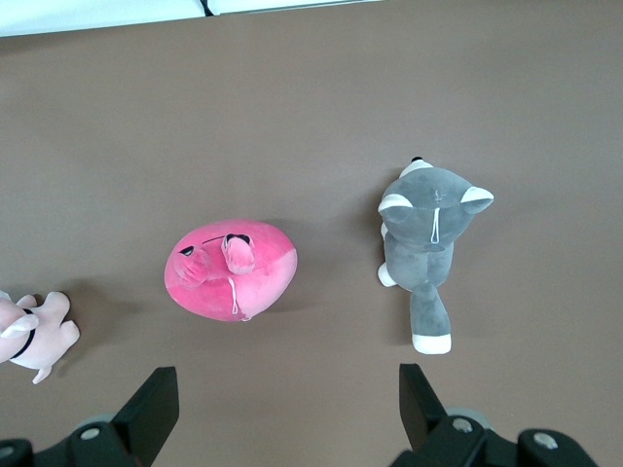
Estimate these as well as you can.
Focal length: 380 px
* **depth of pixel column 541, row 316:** 62 centimetres
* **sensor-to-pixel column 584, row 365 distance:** 62 centimetres
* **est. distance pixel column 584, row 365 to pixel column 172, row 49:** 86 centimetres
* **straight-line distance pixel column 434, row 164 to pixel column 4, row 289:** 76 centimetres
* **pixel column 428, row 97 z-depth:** 60 centimetres
